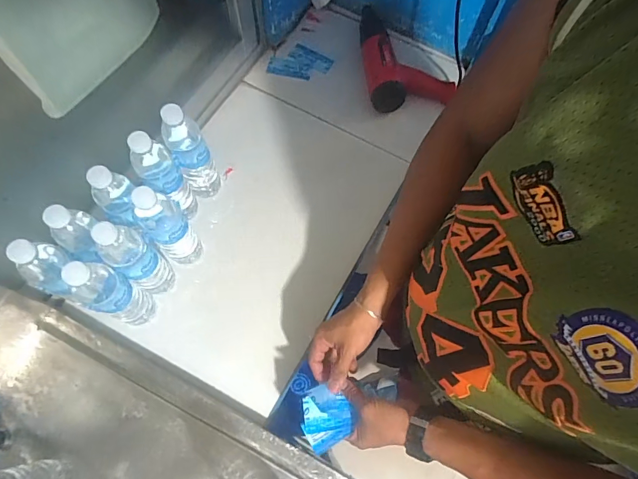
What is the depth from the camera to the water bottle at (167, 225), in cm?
65.3
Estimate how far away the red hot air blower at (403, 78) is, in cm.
88.0
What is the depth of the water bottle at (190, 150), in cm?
69.8
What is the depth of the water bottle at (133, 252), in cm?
63.0
